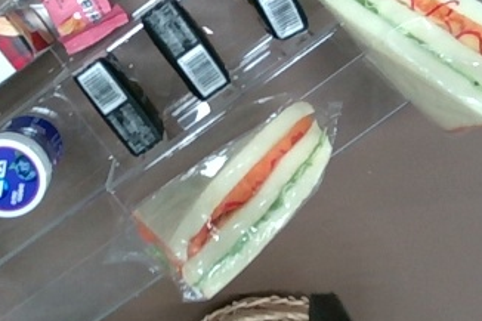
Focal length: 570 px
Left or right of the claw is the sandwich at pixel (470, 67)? Right
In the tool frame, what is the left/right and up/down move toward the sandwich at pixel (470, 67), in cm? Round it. Right by 16 cm / up by 5 cm
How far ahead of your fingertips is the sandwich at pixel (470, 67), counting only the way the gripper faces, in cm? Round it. 15 cm
